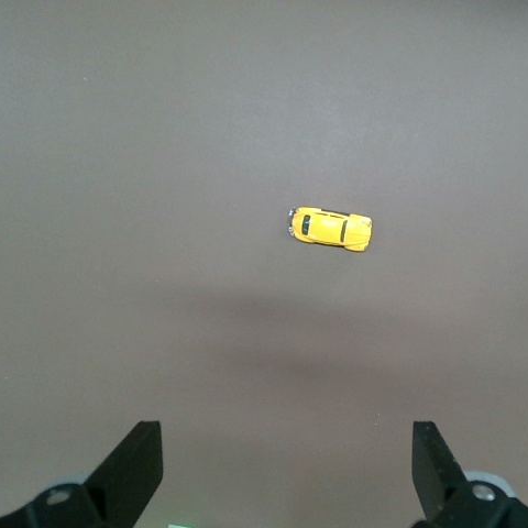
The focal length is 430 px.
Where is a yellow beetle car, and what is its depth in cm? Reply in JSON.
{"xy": [310, 224], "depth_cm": 55.7}
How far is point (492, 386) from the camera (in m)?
0.62
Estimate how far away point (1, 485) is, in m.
0.66
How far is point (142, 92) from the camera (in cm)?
56.5
